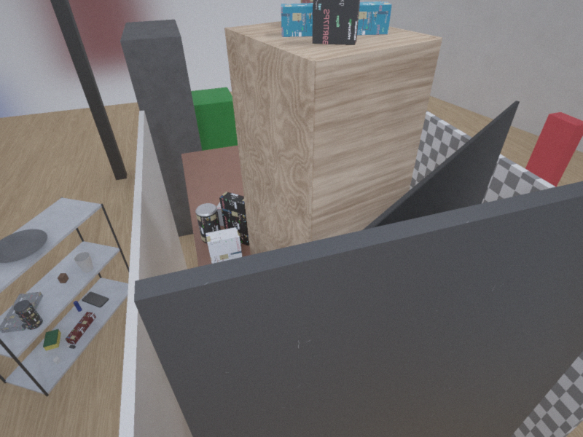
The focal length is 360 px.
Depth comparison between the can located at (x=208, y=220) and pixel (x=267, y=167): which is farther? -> the can located at (x=208, y=220)
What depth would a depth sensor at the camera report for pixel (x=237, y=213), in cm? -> 108.7 cm
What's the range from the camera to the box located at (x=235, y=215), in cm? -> 109.8 cm
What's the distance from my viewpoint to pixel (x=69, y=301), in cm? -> 175.2 cm
